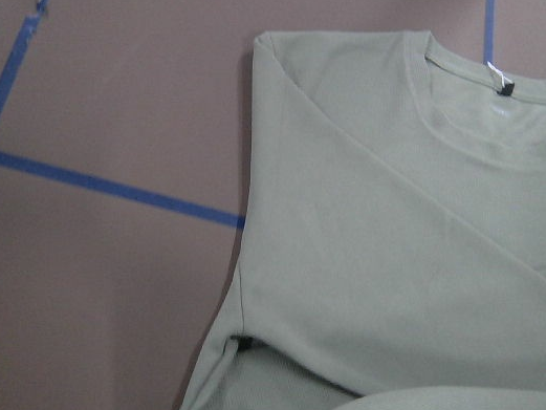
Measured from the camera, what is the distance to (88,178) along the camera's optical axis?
352 millimetres

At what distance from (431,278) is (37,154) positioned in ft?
1.035

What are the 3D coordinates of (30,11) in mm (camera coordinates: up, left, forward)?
(150, 187, 379)

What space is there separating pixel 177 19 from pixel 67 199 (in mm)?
178

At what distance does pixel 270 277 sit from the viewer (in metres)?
0.363

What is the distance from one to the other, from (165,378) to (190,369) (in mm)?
17

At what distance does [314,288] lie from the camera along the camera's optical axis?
14.51 inches

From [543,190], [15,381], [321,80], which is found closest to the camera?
[15,381]

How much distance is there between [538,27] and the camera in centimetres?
52.0

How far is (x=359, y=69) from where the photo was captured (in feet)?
1.444

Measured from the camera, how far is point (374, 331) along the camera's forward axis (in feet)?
1.213

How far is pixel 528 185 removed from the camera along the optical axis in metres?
0.452

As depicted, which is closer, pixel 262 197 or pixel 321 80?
pixel 262 197

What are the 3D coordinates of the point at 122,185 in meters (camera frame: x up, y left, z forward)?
(0.015, 0.110, 0.357)

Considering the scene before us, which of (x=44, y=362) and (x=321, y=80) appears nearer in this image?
(x=44, y=362)

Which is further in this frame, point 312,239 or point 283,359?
point 312,239

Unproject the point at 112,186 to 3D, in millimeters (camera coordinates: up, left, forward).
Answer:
(14, 117, 355)

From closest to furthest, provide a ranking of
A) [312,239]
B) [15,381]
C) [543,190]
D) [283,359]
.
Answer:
1. [15,381]
2. [283,359]
3. [312,239]
4. [543,190]

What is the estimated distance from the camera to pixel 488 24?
19.76 inches

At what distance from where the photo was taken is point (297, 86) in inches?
16.53

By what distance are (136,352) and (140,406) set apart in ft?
0.112

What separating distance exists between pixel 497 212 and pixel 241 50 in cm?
26.5

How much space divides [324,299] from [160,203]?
5.58 inches
